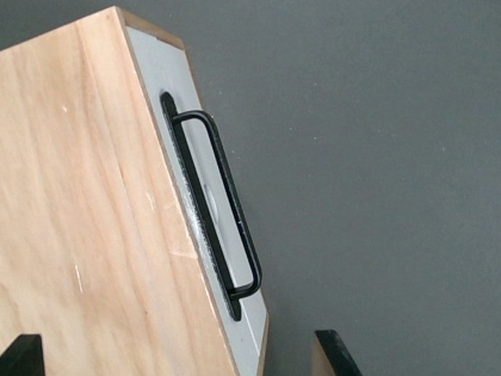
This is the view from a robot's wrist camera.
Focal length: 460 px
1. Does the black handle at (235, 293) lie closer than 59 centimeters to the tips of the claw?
Yes
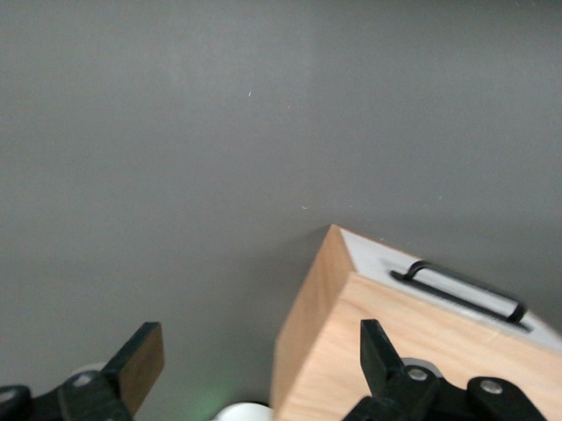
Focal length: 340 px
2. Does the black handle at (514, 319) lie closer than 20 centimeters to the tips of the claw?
No
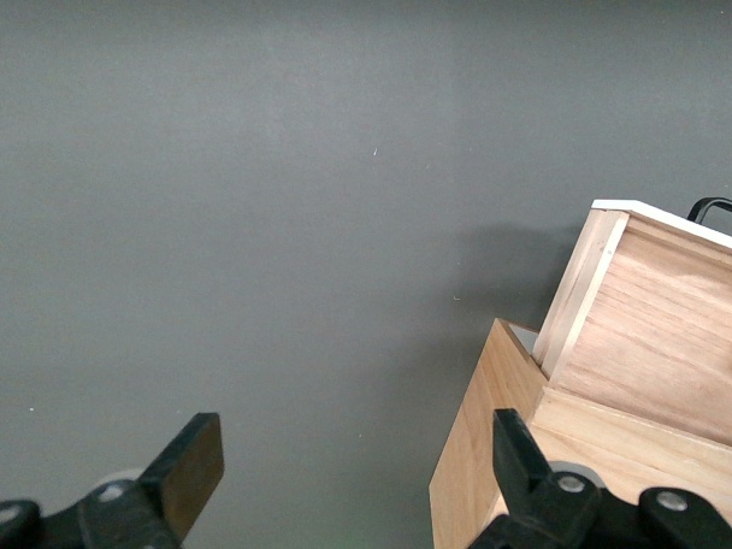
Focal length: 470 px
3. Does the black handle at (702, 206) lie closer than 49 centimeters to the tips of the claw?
Yes
